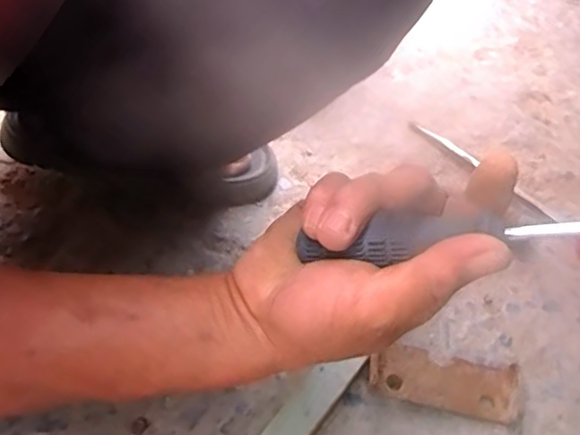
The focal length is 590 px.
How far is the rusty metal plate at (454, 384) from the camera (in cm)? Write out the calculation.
Endpoints: (368, 368), (522, 397)
Physical size ≈ 11.5 cm
Apparent size = √((522 − 368)² + (397 − 368)²) = 157 px
Depth = focal length × physical size / apparent size = 590 × 11.5 / 157 = 43.2 cm
